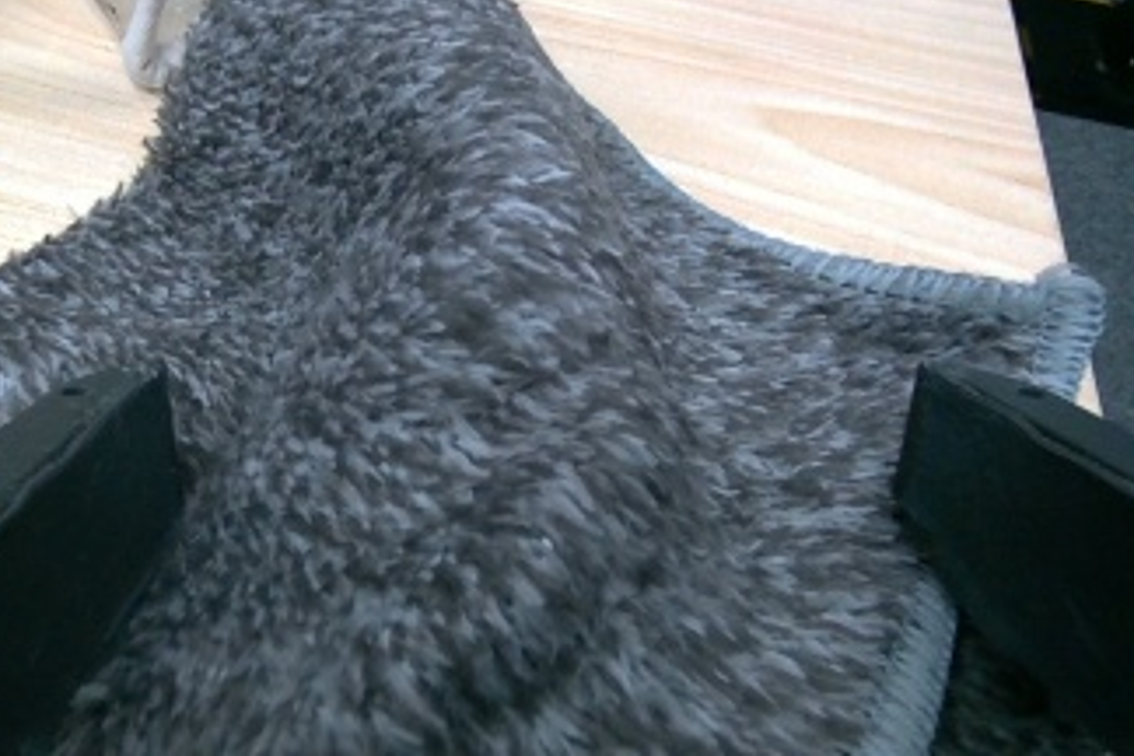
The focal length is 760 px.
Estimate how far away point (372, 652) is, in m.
0.060
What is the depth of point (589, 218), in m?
0.079
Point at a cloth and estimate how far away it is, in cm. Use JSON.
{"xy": [463, 351], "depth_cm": 7.5}
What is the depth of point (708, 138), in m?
0.152
